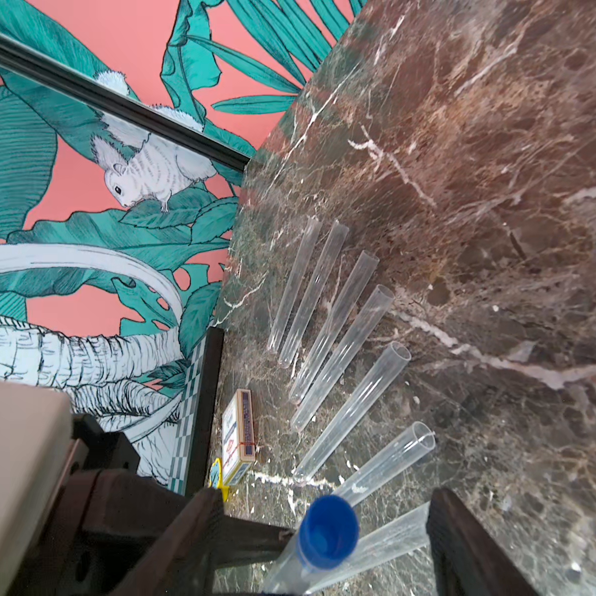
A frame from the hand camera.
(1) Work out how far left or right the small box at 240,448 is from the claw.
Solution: 95 millimetres left
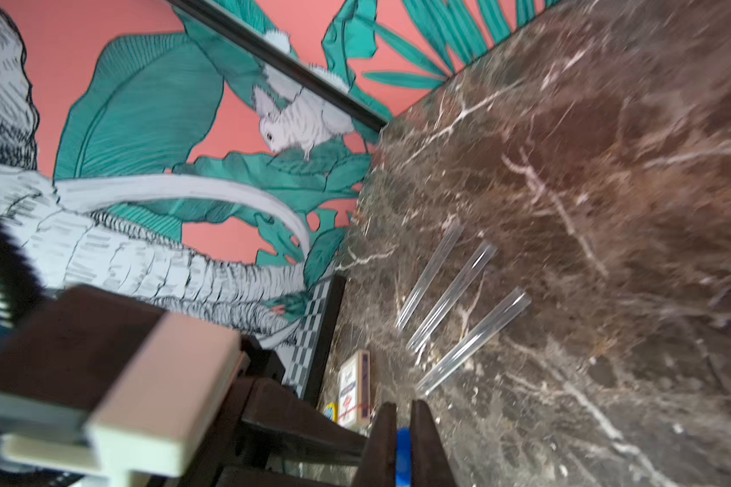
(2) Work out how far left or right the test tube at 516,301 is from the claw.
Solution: 94 millimetres right
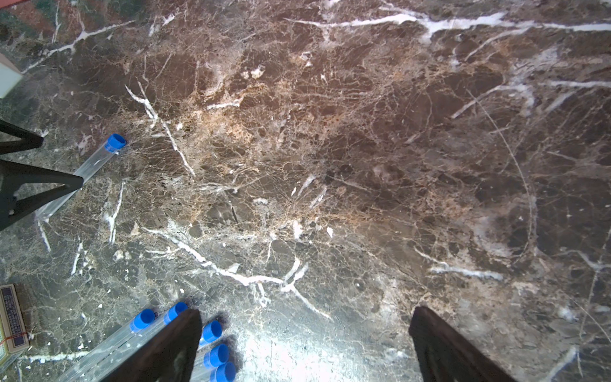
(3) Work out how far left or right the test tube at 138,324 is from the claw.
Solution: 170 millimetres left
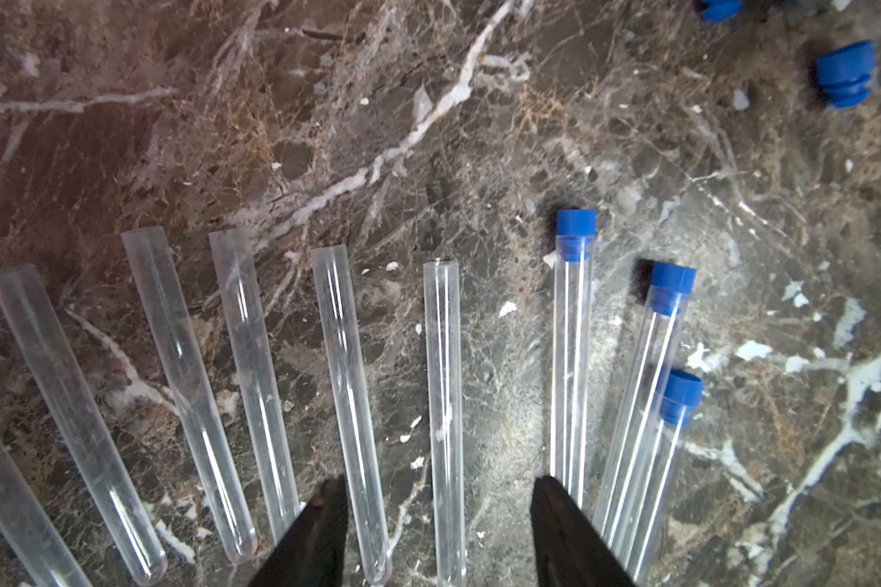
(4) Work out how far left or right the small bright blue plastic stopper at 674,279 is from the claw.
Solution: 98 millimetres right
